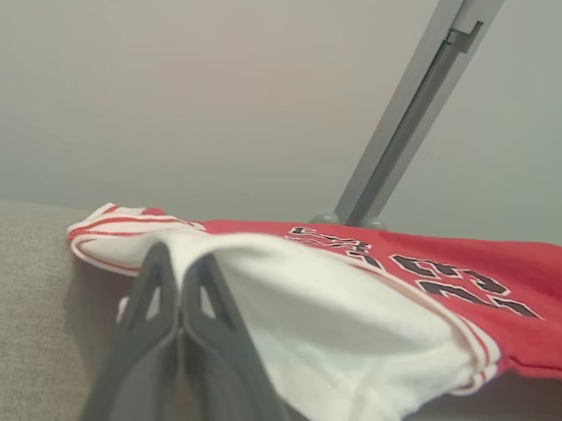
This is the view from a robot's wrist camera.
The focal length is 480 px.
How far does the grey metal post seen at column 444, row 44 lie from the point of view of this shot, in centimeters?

About 59 cm

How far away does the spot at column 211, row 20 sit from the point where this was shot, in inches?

About 19 in

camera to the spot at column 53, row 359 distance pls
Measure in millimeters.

About 165 mm

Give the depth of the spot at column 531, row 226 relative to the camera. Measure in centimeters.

About 77 cm

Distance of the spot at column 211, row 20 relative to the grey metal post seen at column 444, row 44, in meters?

About 0.27 m

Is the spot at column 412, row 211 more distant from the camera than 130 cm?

No

